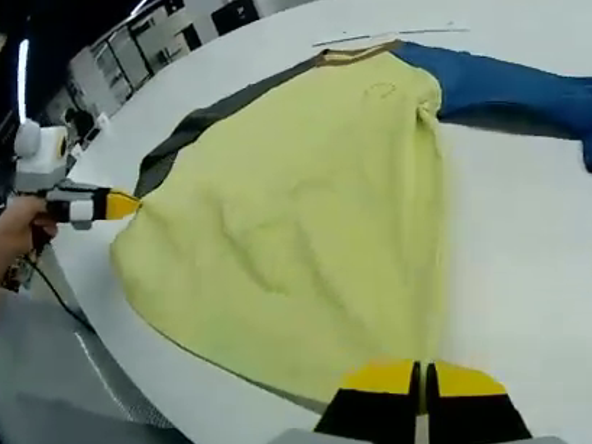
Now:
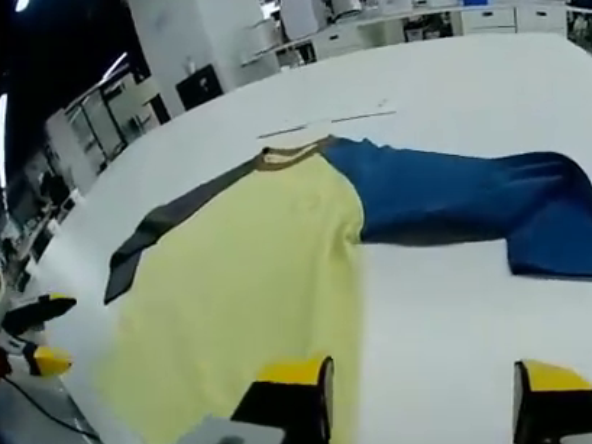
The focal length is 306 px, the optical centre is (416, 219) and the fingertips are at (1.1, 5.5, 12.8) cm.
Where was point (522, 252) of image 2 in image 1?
out of view
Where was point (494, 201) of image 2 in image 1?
[571, 108]
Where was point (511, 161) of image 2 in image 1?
[588, 81]
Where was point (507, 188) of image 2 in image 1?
[584, 100]
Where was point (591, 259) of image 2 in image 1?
out of view
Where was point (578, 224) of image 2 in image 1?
out of view
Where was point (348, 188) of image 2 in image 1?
[425, 77]
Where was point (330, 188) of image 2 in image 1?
[405, 78]
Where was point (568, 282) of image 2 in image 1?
out of view
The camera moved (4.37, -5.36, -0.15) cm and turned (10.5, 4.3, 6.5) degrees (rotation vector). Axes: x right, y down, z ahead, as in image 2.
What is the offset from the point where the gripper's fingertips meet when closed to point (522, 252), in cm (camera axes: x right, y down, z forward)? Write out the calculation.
Match in image 1: out of view, so can't triangulate
Estimated depth ≈ 22.7 cm
Right of the camera ≈ 8.2 cm
Down from the camera ≈ 2.5 cm
From the fingertips = (right, down, depth) − fingertips = (8.2, 2.5, 22.7) − (1.1, 5.5, 12.8) = (7.1, -3.0, 9.9) cm
Between the fingers? no
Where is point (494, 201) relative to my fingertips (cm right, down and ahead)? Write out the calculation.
Match in image 1: (571, 108)
Lens distortion: too large to triangulate
Estimated depth ≈ 25.6 cm
Right of the camera = (x − centre x) × depth ÷ focal length = (494 − 416) × 25.6 ÷ 306 = 6.5 cm
Down from the camera = (y − centre y) × depth ÷ focal length = (201 − 219) × 25.6 ÷ 306 = -1.5 cm
From the fingertips = (right, down, depth) − fingertips = (6.5, -1.5, 25.6) − (1.1, 5.5, 12.8) = (5.4, -7.0, 12.8) cm
Between the fingers? no
